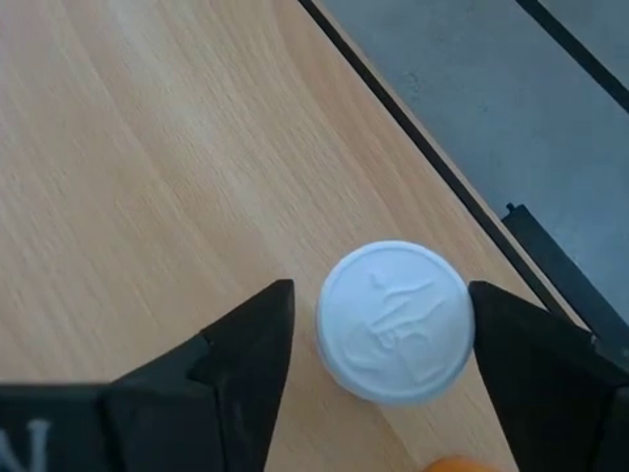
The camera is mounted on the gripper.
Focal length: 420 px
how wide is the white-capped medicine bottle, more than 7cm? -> no
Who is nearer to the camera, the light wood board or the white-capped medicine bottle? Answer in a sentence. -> In the depth comparison of the light wood board and the white-capped medicine bottle, the closer one is the white-capped medicine bottle.
